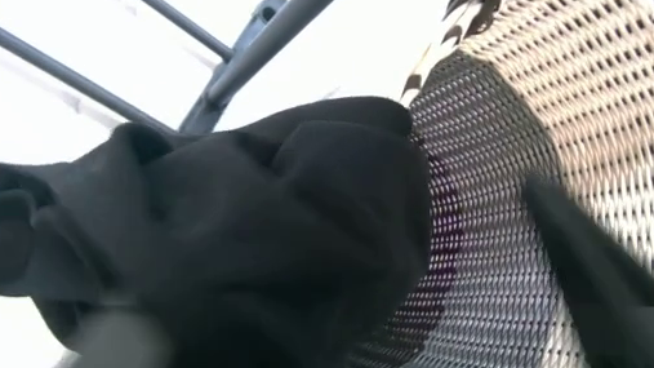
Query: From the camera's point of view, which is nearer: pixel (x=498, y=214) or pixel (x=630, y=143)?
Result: pixel (x=630, y=143)
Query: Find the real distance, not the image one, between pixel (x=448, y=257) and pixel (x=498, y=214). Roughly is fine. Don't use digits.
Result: ten centimetres
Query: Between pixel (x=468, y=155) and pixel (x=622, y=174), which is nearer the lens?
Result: pixel (x=622, y=174)
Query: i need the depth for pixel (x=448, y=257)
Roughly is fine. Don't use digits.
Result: sixty-one centimetres
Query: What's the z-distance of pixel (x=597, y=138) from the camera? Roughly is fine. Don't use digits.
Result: forty-five centimetres
